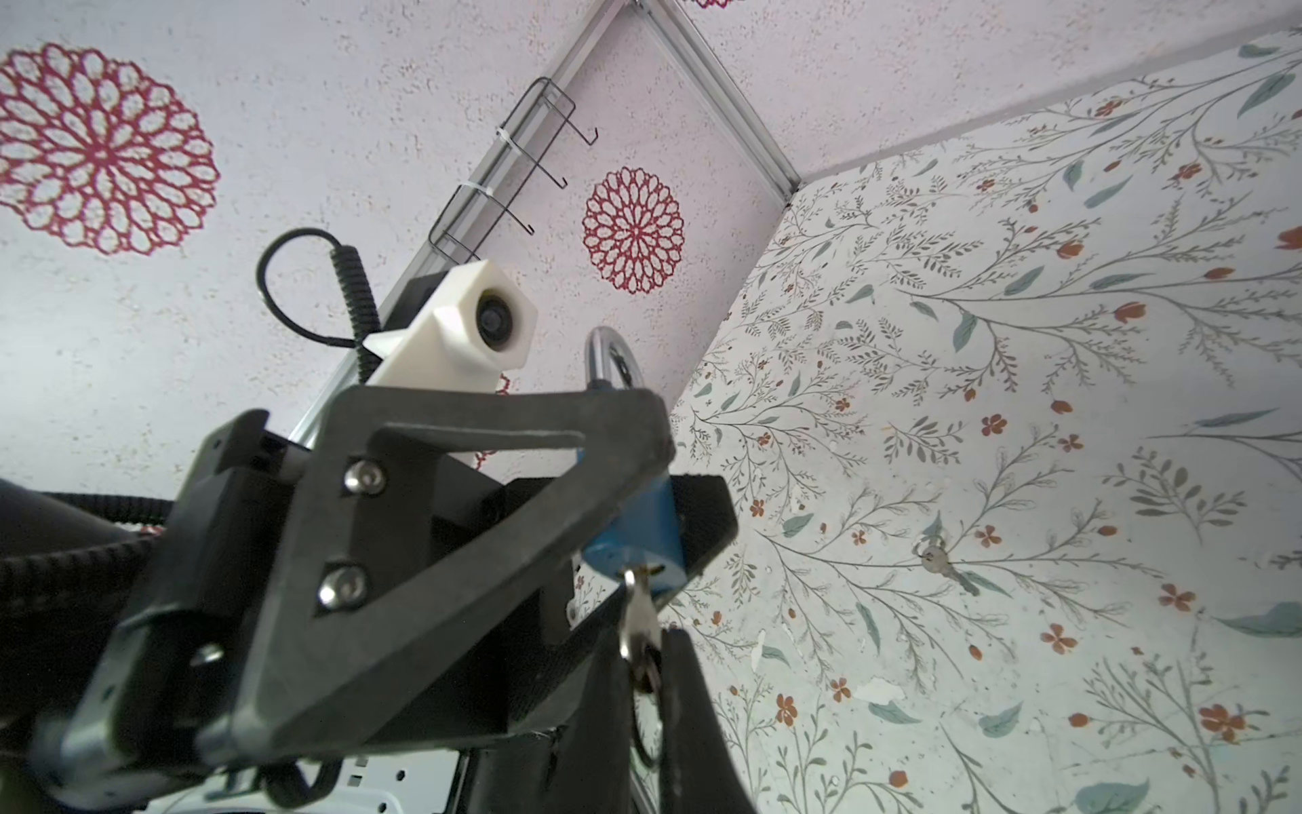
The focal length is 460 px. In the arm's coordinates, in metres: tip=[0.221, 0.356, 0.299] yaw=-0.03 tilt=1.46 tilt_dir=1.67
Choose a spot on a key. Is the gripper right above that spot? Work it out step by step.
Key: at (638, 619)
Going straight down, the gripper lands at: (641, 656)
Error right in the image ~ 0.006 m
Error up in the image ~ 0.002 m
Image right, in the arm's axes = (cos(yaw), sin(yaw)) = (cos(-0.03), sin(-0.03)) = (1.000, -0.030)
Image up, in the arm's axes = (-sin(yaw), cos(yaw)) = (0.030, 1.000)
Move = error right * image right + error up * image up = 0.006 * (1.000, -0.030) + 0.002 * (0.030, 1.000) = (0.006, 0.002) m
Goal = tip + move = (0.221, 0.356) + (0.006, 0.002) = (0.227, 0.358) m
Distance to move = sqrt(0.006**2 + 0.002**2) = 0.006 m
Lined up (within 0.02 m)? 0.006 < 0.02, so yes
